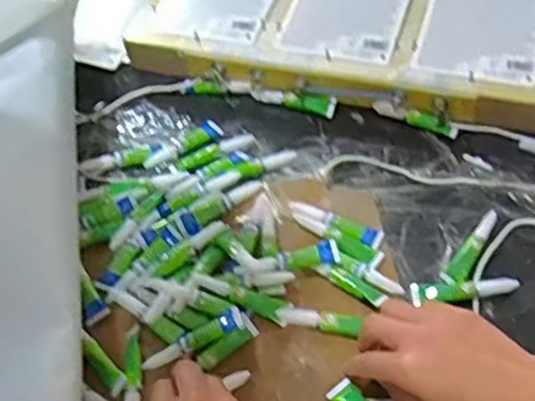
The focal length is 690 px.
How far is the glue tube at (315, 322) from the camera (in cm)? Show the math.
Endpoints: (278, 315), (362, 327)
Physical span ≈ 6.4 cm
Apparent span = √((362 − 278)² + (327 − 315)²) = 85 px
Distance = focal length × physical span ÷ apparent span = 690 × 6.4 ÷ 85 = 52.0 cm
